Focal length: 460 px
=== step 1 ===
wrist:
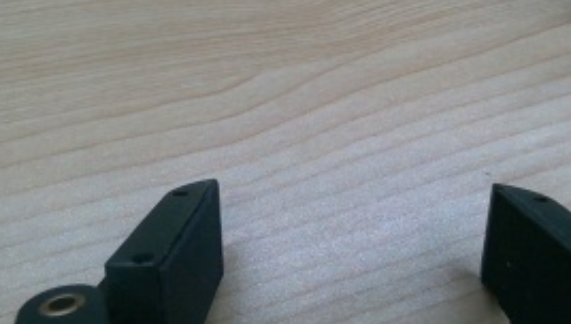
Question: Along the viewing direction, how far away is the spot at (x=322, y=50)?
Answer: 0.148m

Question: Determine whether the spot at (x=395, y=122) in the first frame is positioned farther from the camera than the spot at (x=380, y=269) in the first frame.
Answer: Yes

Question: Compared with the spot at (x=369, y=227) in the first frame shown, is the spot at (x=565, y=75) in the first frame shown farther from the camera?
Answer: Yes

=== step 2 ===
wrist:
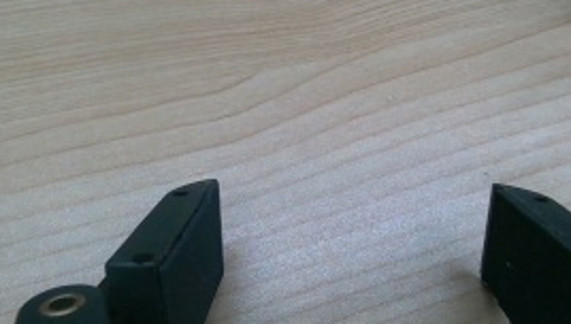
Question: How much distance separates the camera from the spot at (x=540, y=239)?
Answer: 0.071m

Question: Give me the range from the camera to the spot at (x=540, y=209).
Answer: 0.076m

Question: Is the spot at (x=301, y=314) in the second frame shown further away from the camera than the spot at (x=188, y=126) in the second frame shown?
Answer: No

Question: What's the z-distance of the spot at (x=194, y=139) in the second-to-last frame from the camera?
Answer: 0.130m

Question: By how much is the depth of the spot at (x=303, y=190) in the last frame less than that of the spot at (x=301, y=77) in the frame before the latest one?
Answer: 0.021m

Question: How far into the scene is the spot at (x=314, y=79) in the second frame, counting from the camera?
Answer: 0.141m

